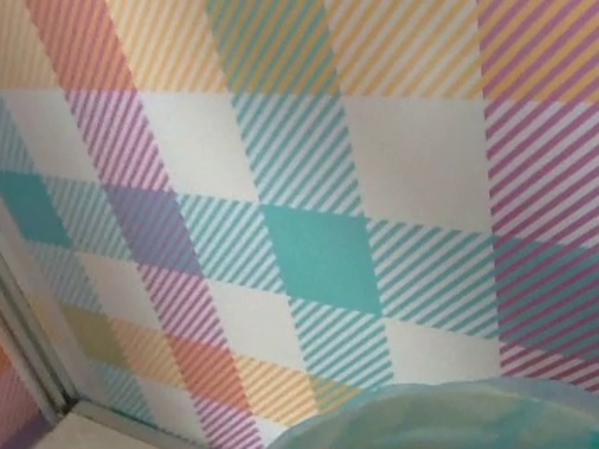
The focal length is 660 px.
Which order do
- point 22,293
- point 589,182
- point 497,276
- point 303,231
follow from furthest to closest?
point 22,293 > point 303,231 > point 497,276 > point 589,182

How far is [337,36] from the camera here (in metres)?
0.379

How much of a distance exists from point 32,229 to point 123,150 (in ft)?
0.725

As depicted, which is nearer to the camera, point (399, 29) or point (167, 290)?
point (399, 29)

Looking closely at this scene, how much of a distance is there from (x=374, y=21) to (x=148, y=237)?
31.5 centimetres

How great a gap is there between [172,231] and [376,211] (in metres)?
0.208

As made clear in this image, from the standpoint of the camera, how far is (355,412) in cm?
35.6

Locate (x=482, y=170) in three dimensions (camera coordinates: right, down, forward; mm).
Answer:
(104, -31, 377)

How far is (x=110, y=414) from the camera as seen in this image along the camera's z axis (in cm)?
84.5

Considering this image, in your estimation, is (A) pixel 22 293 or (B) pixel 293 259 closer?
(B) pixel 293 259

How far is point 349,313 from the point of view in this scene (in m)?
0.508

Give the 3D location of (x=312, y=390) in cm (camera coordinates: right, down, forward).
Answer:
(1.2, 15.0, 59.1)

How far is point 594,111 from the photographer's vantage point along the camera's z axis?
0.325 m

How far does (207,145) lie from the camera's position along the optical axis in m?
0.486

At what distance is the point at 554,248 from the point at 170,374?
46.8 centimetres

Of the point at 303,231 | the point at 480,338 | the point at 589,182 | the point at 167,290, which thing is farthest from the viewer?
the point at 167,290

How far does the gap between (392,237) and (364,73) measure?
0.114 m

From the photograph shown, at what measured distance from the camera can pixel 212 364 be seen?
65.8 cm

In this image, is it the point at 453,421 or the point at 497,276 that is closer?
the point at 453,421

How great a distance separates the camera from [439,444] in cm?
36.4

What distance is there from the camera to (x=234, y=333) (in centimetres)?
60.8

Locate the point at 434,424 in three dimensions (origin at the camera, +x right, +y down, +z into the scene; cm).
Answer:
(7.5, 11.0, 35.8)

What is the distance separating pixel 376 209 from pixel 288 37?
0.122m
